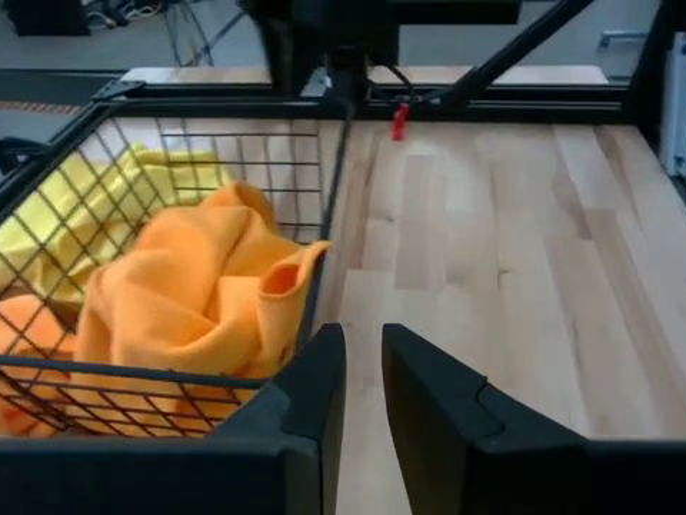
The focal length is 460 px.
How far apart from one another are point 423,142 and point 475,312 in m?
0.268

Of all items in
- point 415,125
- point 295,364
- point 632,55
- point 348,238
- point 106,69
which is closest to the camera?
point 295,364

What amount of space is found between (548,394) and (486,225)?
0.181 metres

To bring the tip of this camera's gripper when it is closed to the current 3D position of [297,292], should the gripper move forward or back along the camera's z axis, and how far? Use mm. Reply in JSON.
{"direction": "forward", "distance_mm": 134}

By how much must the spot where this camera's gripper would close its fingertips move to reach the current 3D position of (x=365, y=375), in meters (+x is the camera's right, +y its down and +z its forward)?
(0.011, 0.065, 0.226)

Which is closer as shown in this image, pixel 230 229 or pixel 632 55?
pixel 230 229

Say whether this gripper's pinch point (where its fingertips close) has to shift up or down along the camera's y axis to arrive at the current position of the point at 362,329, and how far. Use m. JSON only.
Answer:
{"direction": "down", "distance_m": 0.037}

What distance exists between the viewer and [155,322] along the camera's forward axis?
25.4 centimetres

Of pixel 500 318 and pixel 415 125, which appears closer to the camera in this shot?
pixel 500 318

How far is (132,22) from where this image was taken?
12.104 feet

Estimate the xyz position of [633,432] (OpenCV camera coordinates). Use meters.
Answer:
(0.185, 0.112, 0.300)

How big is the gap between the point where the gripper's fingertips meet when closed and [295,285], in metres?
0.150

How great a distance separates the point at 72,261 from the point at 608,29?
11.160 feet

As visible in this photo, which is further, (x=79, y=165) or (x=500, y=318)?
(x=79, y=165)

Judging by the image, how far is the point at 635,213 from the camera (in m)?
0.457

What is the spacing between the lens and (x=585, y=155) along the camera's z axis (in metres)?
0.533

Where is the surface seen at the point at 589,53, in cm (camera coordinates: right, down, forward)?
(139.9, -116.0, 269.5)

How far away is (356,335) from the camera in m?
0.363

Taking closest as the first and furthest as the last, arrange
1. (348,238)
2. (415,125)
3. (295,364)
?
(295,364), (348,238), (415,125)

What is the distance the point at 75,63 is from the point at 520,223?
11.768 feet

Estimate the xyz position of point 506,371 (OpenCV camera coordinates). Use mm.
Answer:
(116, 81, 335)

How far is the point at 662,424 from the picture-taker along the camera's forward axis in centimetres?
30.3

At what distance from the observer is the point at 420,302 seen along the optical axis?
1.261ft

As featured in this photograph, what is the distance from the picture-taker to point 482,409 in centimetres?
6.6

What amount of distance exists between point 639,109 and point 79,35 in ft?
13.564

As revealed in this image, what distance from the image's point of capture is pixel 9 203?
0.514 m

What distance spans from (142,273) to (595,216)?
40.9cm
